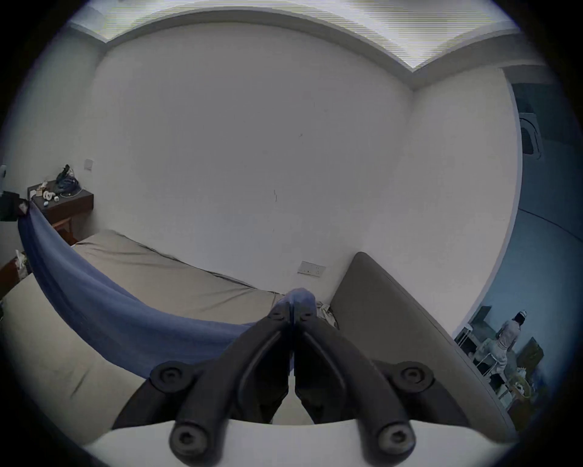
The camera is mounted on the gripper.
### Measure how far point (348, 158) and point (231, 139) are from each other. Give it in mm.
708 millimeters

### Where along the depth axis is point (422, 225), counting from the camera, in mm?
699 millimeters

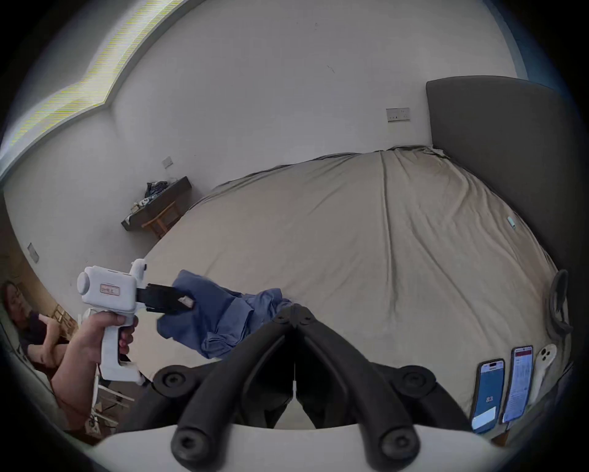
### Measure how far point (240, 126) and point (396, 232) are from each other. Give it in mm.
1339 millimeters

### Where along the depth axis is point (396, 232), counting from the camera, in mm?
446 millimeters

